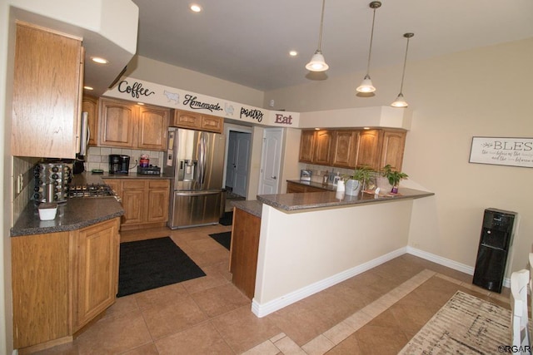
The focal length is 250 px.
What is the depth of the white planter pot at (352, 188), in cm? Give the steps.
Edge pixels: (352, 178), (352, 196)
Physical span: about 22.3 cm
Apparent span = 196 - 178 = 18 px
Distance = focal length * physical span / apparent span = 250 * 22.3 / 18 = 309.7 cm
